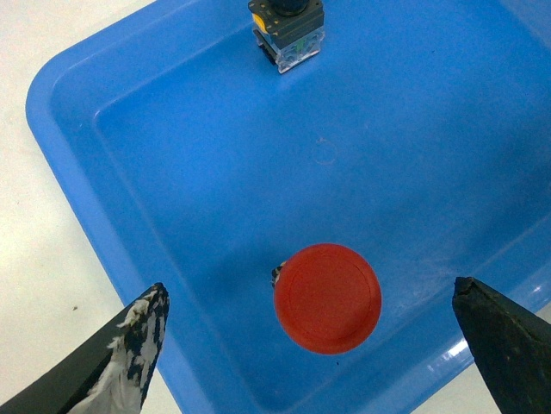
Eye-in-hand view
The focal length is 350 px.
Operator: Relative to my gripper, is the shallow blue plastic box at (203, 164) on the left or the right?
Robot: left
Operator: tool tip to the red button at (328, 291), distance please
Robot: ~2 centimetres
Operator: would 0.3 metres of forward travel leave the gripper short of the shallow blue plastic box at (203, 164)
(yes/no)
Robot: no
